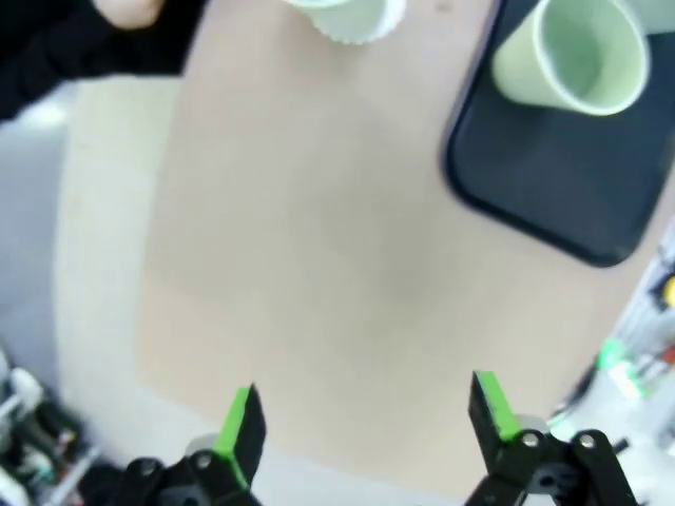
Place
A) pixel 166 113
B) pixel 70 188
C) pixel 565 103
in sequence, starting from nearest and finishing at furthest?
pixel 565 103 → pixel 166 113 → pixel 70 188

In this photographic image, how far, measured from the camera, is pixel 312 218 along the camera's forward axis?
0.409 metres

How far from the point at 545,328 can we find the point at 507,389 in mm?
98

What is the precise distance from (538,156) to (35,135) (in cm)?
199.1

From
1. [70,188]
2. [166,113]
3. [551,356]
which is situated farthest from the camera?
[70,188]

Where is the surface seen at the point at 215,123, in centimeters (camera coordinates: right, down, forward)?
(-13.3, -14.8, 38.9)

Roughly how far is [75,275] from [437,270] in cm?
179.4

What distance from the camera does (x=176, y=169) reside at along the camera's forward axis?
41.4 centimetres

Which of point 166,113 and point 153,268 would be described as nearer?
point 153,268

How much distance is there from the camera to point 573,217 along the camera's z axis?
0.361 m

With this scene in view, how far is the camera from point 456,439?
488 millimetres

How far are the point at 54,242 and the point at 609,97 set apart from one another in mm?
2058

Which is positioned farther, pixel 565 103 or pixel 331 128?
pixel 331 128

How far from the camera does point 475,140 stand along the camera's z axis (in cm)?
35.4

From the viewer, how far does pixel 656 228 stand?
0.345 m

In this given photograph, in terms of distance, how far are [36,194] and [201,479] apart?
202.2 centimetres

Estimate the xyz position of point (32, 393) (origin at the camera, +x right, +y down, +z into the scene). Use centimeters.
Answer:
(-201.1, 88.6, 184.3)

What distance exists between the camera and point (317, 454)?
53.2cm

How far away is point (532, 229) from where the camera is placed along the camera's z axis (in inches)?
14.55

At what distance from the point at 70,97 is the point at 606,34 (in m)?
1.822

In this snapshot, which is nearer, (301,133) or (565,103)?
(565,103)

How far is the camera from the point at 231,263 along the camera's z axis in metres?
0.443

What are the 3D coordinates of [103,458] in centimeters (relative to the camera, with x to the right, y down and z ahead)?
(-162.4, 138.3, 207.2)
